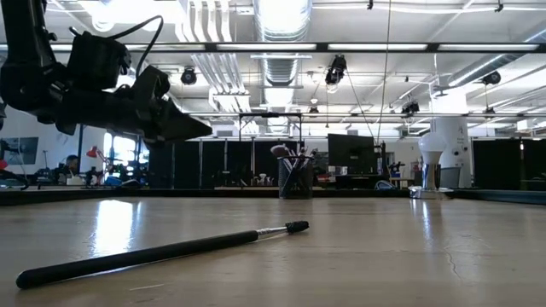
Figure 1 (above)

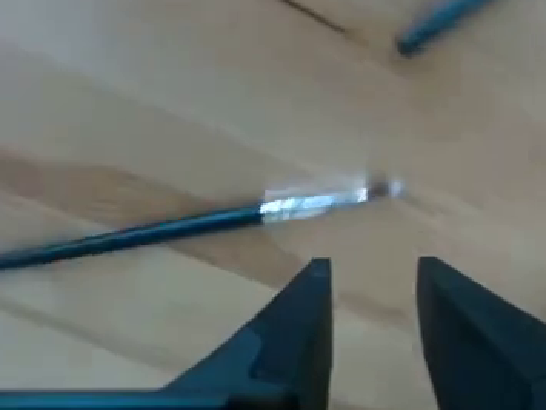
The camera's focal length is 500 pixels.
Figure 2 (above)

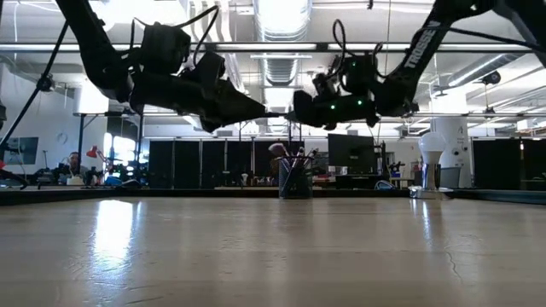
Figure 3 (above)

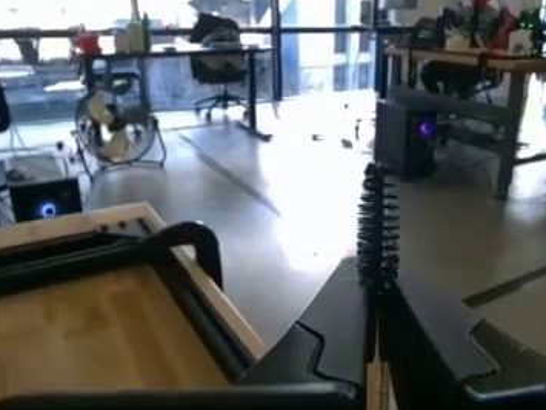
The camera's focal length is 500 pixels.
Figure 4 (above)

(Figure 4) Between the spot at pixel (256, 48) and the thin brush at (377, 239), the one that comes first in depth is the thin brush at (377, 239).
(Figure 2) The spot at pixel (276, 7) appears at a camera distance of 12.3 centimetres.
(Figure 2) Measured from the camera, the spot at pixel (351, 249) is 16.3 centimetres away.
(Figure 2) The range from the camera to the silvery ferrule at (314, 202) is 15.4 centimetres.
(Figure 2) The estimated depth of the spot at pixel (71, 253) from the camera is 17.5 centimetres.
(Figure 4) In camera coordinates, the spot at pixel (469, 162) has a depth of 356.1 centimetres.
